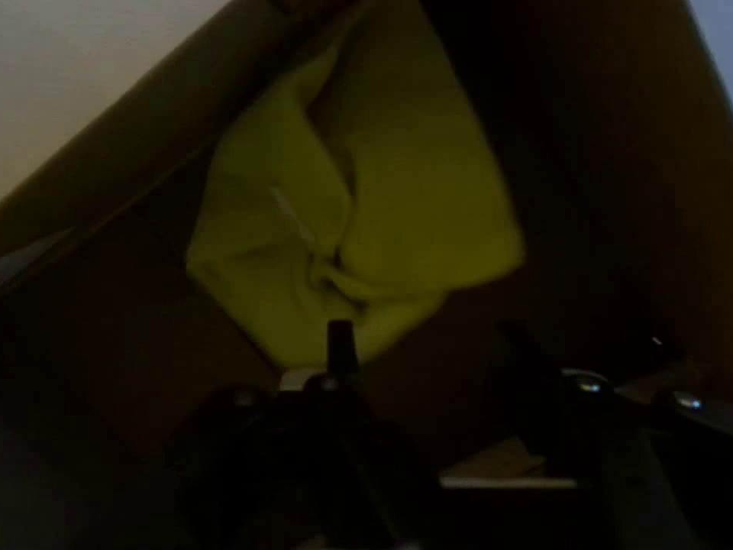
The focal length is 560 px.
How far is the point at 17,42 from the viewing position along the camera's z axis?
1.276 feet

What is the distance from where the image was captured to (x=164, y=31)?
0.39 metres

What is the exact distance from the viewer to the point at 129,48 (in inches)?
15.49

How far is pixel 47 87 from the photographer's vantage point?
40.1cm

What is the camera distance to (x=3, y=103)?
40.5 cm

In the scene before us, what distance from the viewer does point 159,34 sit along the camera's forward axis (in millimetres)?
391

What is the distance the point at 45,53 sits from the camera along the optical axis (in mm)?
393

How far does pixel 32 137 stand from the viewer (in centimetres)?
41.5

